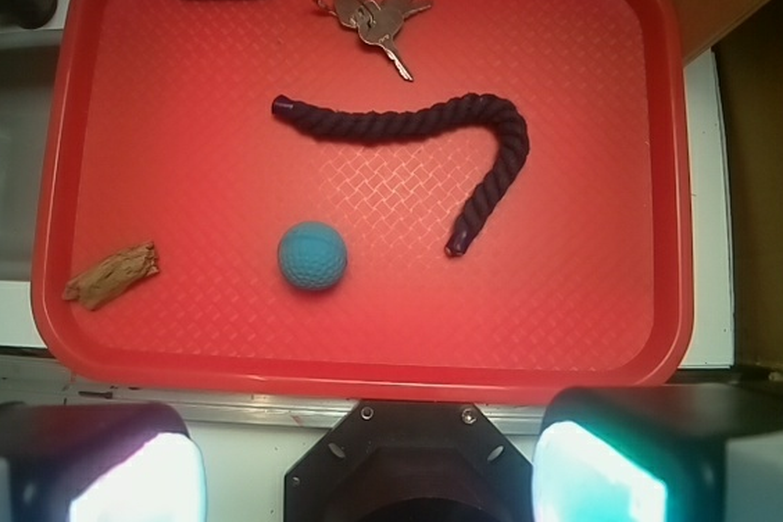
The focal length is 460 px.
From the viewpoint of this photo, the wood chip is 294 millimetres away.
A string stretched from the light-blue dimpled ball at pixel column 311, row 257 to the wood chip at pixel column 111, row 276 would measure 134 millimetres.
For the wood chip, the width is 25 millimetres.
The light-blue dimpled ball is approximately 43 millimetres in width.
